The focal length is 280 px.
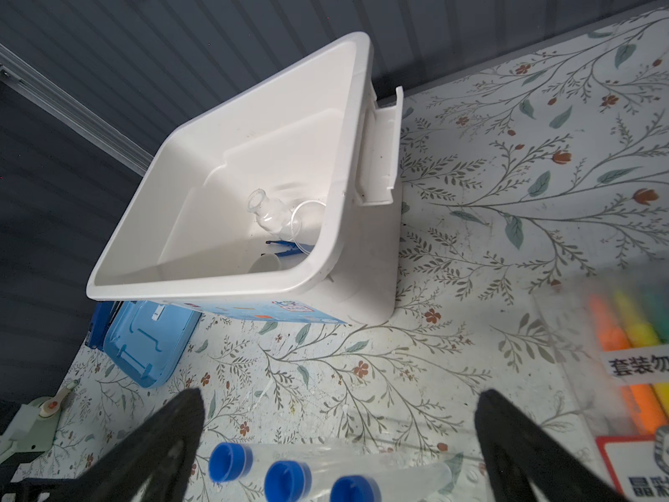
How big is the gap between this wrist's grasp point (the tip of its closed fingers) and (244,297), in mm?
113

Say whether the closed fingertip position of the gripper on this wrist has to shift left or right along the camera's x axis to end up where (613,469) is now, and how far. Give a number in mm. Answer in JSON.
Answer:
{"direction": "right", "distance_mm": 170}

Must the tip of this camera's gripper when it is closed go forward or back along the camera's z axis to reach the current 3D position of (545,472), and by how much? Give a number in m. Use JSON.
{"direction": "back", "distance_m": 0.028}

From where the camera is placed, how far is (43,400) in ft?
1.794

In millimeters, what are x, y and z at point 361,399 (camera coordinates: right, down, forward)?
(27, 139, 285)

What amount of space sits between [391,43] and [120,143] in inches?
29.16

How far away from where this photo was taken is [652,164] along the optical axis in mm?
239

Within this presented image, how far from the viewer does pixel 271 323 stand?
1.270ft

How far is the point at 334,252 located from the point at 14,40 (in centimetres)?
84.2

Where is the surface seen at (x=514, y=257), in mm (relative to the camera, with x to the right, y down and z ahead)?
(173, 6, 265)

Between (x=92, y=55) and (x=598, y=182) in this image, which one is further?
(x=92, y=55)

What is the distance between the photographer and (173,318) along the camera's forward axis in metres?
0.500

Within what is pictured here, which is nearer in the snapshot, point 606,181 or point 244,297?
point 244,297

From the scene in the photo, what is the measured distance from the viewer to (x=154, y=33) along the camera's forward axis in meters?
0.487

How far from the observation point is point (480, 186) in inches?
12.37

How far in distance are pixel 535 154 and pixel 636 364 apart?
0.665ft

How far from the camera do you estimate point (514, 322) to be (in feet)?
0.801

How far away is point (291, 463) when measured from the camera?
0.428 feet

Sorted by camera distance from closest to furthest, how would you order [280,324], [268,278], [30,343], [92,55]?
[268,278], [280,324], [92,55], [30,343]

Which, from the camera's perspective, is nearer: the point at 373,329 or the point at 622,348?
the point at 622,348

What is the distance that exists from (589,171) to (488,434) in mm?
289

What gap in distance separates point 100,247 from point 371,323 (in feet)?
2.543

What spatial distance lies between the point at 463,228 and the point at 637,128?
174mm

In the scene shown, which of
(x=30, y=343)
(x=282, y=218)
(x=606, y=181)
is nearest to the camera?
(x=606, y=181)

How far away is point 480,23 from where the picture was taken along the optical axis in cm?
37.6

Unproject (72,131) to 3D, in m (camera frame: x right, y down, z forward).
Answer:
(-0.640, -0.275, 0.693)

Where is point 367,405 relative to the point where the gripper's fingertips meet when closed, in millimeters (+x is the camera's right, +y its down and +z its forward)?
(32, 94, 184)
